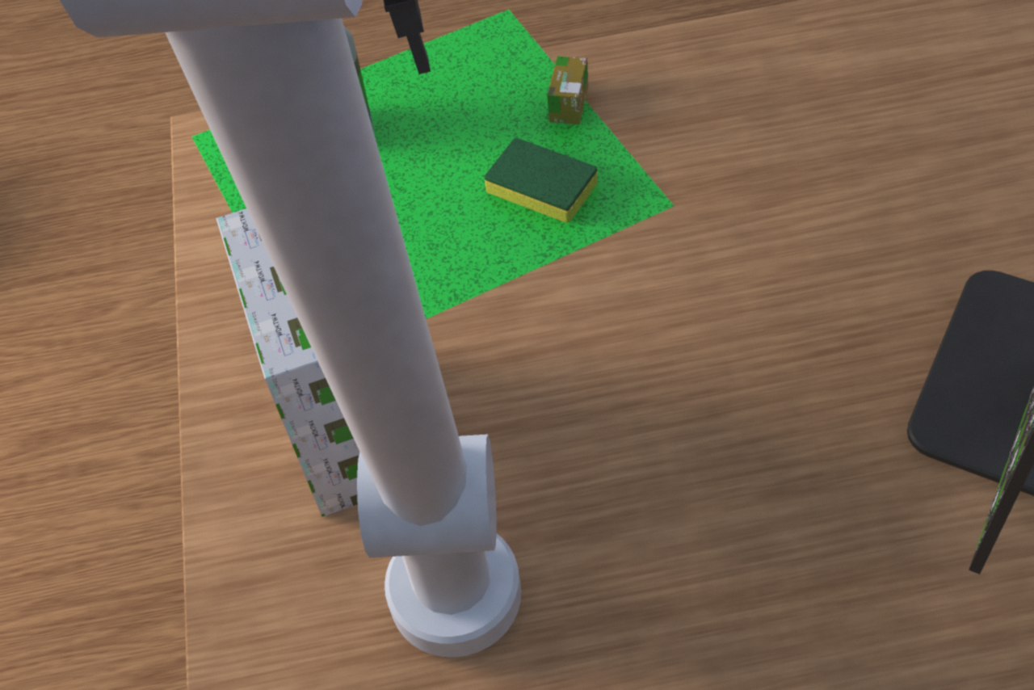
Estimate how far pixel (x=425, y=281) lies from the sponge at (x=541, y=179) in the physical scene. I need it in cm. about 16 centimeters
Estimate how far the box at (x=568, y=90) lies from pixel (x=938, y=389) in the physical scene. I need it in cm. about 49 centimeters
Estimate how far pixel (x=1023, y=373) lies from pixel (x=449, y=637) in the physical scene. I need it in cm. about 56 centimeters
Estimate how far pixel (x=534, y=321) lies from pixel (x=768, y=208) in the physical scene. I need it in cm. about 27 centimeters
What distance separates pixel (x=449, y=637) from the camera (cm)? about 99 centimeters
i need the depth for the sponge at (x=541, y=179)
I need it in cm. about 128 centimeters
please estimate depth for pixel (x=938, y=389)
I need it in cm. about 112 centimeters
